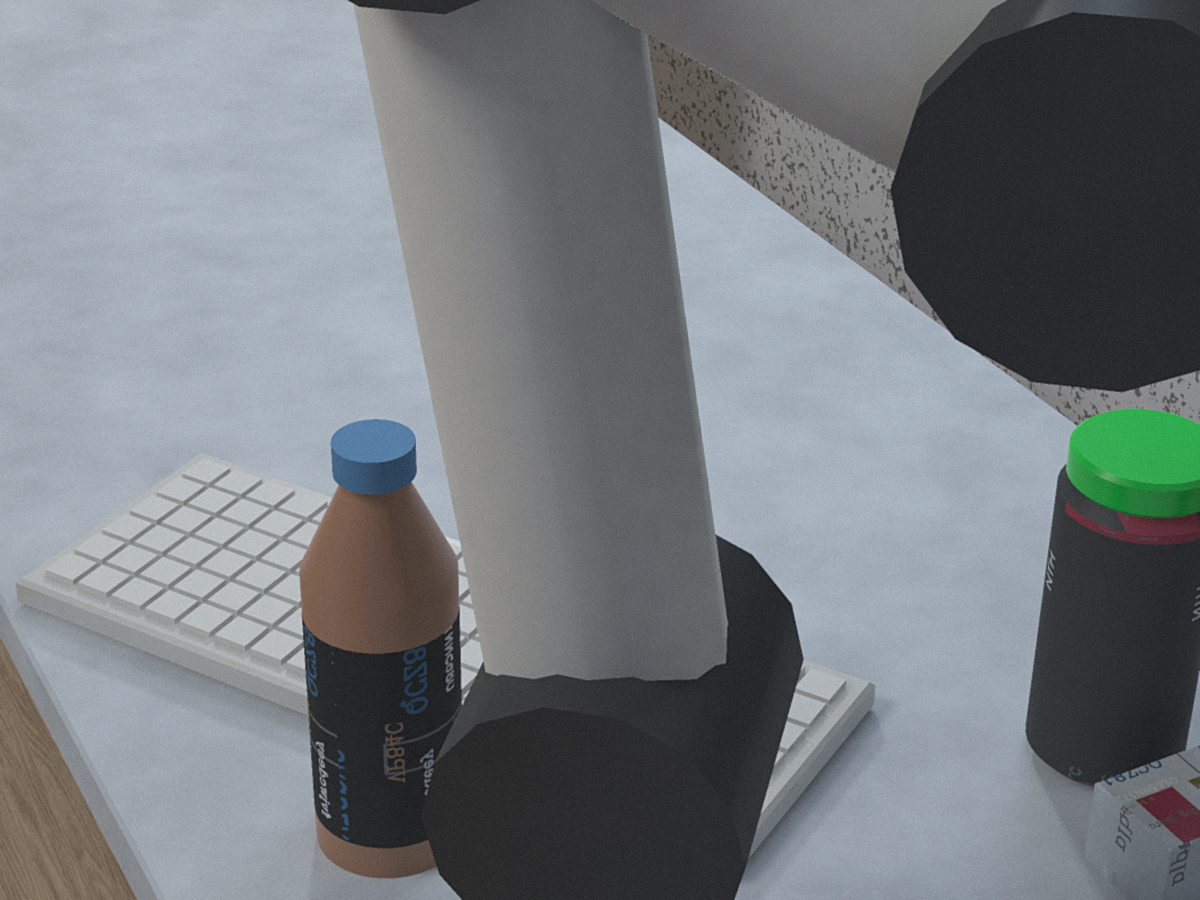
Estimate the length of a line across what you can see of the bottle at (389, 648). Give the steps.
Actual size ≈ 5.7 cm
Edges: (304, 651), (460, 646)
Size in the image = sqrt((460 - 304)^2 + (651 - 646)^2) = 156 px
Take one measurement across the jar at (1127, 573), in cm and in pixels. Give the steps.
Actual size ≈ 14.9 cm
Edges: (1101, 780), (1149, 410)
Size in the image = sqrt((1149 - 1101)^2 + (780 - 410)^2) = 373 px
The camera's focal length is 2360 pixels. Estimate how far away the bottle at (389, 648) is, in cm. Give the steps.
Distance from the camera = focal length * actual size / size in the image = 2360 * 5.7 / 156 = 86.2 cm
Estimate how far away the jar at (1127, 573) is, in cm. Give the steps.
Distance from the camera = focal length * actual size / size in the image = 2360 * 14.9 / 373 = 94.3 cm
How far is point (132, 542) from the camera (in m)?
1.072
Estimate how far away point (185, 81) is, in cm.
157.5
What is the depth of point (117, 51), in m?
1.619
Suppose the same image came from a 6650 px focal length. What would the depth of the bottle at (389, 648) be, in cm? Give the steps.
Distance from the camera = focal length * actual size / size in the image = 6650 * 5.7 / 156 = 243.0 cm
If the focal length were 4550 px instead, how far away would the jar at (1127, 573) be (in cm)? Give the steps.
Distance from the camera = focal length * actual size / size in the image = 4550 * 14.9 / 373 = 181.8 cm
